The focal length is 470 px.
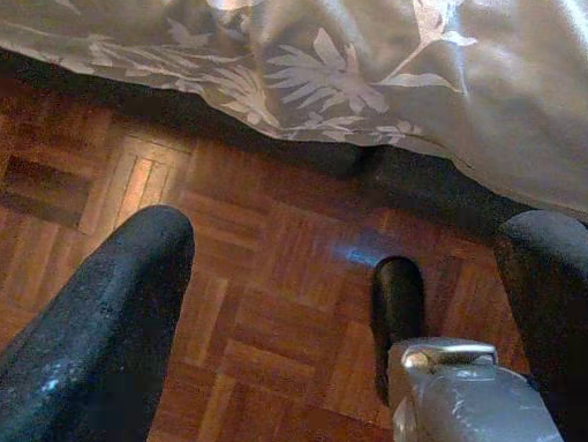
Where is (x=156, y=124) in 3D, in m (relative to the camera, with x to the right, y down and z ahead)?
(-0.197, -0.140, 0.678)

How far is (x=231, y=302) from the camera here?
0.68 meters

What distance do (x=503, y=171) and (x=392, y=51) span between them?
0.13 metres

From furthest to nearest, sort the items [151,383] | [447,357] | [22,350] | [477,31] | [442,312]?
[442,312], [447,357], [477,31], [151,383], [22,350]

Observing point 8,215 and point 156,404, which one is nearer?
point 156,404

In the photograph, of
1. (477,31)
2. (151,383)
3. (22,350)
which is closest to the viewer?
(22,350)

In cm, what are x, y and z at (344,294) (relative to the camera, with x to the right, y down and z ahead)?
(7.1, 10.3, 66.7)

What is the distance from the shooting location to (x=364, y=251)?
662mm

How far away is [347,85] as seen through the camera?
0.27m

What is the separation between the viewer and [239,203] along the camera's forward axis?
0.67m

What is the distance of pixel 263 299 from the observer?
67.5 centimetres

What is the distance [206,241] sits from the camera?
2.222 ft

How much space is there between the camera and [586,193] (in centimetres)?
29.4

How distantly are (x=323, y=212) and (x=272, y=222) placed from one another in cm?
7.3

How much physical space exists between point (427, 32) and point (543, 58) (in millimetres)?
58

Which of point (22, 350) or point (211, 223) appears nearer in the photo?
point (22, 350)

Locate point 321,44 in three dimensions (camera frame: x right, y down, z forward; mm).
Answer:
(14, -93, 243)

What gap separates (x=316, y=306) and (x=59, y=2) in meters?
0.50

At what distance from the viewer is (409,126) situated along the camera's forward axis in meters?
0.31

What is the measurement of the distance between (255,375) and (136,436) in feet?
2.07

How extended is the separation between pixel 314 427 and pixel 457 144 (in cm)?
51.4

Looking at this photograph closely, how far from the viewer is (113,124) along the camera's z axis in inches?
26.88
